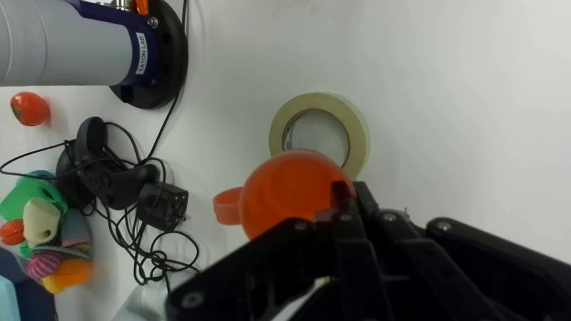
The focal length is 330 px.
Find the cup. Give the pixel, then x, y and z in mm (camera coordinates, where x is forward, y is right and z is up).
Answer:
(285,191), at (182, -1, -17)

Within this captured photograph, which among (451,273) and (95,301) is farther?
(95,301)

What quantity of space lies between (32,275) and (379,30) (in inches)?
25.64

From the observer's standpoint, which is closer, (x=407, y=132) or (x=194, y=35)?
(x=407, y=132)

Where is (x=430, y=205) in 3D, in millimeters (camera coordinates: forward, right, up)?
(349, 153, -48)

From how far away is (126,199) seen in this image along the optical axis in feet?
1.58

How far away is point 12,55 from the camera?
11.43 inches

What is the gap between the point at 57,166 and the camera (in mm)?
542

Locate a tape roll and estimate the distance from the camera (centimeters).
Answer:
[319,100], 35.2 centimeters

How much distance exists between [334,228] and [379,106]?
25.8 centimetres

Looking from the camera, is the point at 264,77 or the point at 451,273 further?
the point at 264,77

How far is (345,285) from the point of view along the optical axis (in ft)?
0.28

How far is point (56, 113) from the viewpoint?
1.888ft

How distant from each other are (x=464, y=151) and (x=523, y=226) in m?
0.09

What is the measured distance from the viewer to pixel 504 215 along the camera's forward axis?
323 millimetres

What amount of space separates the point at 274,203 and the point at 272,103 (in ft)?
0.79

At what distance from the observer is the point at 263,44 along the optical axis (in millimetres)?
392

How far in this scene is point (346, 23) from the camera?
1.136ft

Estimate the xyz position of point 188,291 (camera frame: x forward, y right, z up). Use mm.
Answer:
(89, -27, -36)
